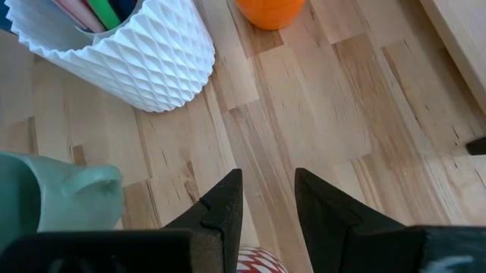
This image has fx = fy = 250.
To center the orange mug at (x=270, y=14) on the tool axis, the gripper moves 1.1 centimeters right and 8.4 centimeters up.
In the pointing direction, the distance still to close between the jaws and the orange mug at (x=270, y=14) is 16.7 centimeters.
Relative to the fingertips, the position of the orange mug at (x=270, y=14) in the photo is higher.
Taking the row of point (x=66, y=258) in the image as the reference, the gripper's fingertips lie above it.
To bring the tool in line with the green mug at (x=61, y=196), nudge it left.
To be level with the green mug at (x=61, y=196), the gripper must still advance 5.4 centimeters.
